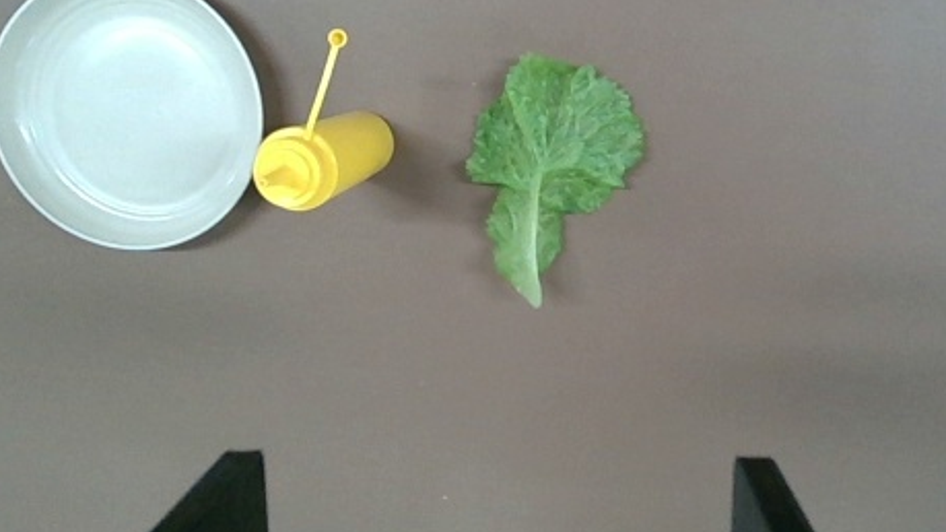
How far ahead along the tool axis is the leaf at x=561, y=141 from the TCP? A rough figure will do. 16 in.
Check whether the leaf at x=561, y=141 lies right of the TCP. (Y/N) Y.
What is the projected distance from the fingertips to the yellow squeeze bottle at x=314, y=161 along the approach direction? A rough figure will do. 11 in.
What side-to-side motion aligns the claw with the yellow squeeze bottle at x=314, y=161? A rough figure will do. Left by 5 in.
